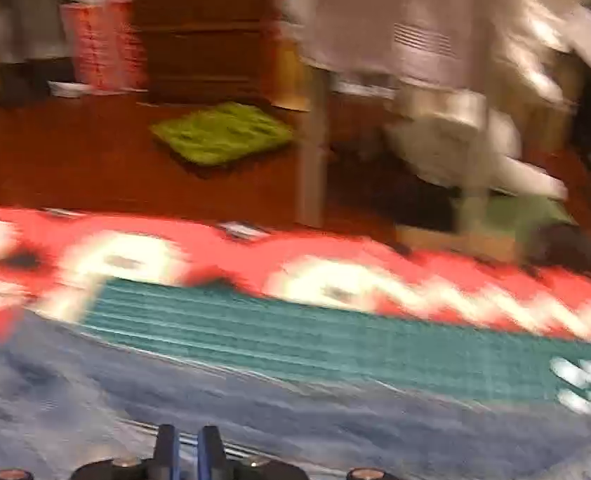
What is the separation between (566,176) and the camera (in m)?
1.374

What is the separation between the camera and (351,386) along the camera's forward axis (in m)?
0.214

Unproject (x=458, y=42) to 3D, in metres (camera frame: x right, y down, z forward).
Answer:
(0.266, -0.311, 0.754)

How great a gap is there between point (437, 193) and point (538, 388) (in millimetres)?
1090

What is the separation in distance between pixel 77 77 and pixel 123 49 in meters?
0.316

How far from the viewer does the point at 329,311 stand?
0.840 ft

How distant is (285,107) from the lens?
162.0cm

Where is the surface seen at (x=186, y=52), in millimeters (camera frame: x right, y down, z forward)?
(-336, -630, 1635)

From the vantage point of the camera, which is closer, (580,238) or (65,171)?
(580,238)

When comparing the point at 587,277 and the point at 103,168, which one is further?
the point at 103,168

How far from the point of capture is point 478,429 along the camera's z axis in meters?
0.194

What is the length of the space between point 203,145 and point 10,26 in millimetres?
1402

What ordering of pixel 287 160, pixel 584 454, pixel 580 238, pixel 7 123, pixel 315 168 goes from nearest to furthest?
pixel 584 454
pixel 580 238
pixel 315 168
pixel 287 160
pixel 7 123

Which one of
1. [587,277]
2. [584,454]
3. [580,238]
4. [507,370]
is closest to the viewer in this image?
[584,454]

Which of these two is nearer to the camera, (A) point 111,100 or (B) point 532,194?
(B) point 532,194

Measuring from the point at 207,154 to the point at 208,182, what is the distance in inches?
2.96

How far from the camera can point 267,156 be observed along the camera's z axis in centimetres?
138.5

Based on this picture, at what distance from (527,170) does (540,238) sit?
1.428 ft

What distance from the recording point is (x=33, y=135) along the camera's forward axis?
1621 mm

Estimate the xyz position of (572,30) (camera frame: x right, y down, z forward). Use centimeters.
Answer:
(78.8, -58.8, 121.2)

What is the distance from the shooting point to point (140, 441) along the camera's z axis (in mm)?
181

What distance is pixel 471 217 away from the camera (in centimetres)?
94.4

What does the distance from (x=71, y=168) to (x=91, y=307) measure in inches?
50.93
